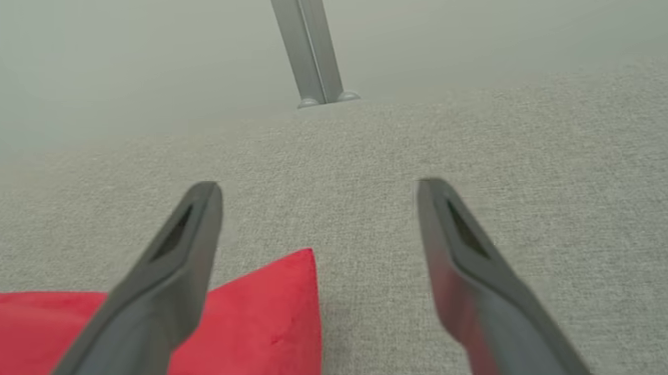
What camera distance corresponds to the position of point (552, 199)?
0.274 metres

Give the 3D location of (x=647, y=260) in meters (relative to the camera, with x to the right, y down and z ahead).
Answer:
(0.139, 0.032, 0.230)

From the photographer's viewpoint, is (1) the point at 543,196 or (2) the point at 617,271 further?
(1) the point at 543,196

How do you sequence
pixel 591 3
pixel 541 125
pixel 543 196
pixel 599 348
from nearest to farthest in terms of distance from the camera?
pixel 599 348
pixel 543 196
pixel 541 125
pixel 591 3

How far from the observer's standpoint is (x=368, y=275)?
257 millimetres

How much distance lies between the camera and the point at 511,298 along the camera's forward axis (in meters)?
0.081

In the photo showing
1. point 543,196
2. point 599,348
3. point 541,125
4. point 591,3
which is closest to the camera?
point 599,348

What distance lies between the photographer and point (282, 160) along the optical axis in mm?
372

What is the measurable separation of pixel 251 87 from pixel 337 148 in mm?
462

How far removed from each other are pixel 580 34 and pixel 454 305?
68.3 cm

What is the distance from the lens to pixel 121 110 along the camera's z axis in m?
0.858

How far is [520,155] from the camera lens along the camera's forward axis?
12.26 inches

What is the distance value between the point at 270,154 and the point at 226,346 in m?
0.214

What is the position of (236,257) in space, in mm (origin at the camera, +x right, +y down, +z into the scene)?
(-57, 41, 291)

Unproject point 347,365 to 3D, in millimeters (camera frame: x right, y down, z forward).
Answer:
(5, 77, 221)

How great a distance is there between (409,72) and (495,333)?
689 mm

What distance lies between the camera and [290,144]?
394 mm

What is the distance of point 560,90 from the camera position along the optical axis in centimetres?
37.8

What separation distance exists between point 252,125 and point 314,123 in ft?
0.199

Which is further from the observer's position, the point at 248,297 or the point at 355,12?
the point at 355,12

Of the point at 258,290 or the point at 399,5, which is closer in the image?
the point at 258,290

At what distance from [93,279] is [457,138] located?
25.7cm

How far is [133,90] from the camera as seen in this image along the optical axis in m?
0.828
